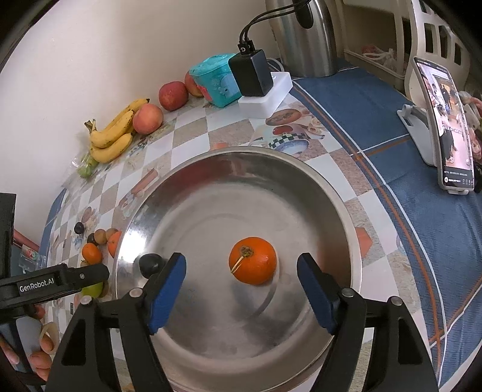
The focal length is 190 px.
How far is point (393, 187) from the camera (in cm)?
13.8
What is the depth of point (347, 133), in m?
0.187
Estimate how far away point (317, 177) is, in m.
0.138
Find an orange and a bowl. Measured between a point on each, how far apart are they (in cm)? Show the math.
Orange: pixel (253, 256), depth ≈ 12.6 cm
Bowl: pixel (231, 335), depth ≈ 13.0 cm
Difference across the image ≈ 7.6 cm
Depth difference = 13.0 - 12.6 = 0.4 cm
Distance = √(difference across the image² + depth difference²) = √(7.6² + 0.4²) = 7.6 cm
